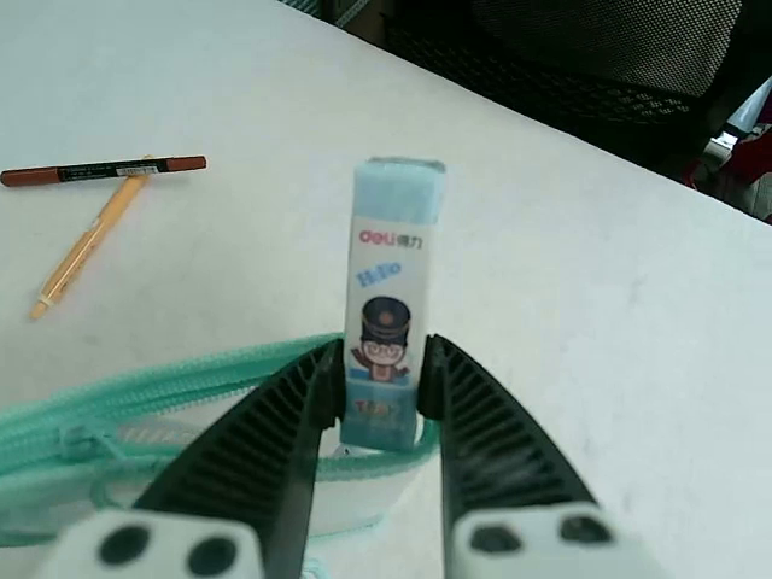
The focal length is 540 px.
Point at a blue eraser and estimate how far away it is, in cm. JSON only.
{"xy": [392, 291], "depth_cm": 13.2}
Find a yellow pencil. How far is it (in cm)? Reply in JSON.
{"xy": [91, 241], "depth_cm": 34.2}
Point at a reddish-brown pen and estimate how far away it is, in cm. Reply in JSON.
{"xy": [103, 169], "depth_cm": 35.6}
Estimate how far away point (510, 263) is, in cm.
37.9
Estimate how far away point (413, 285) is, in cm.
13.1
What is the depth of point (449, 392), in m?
0.120
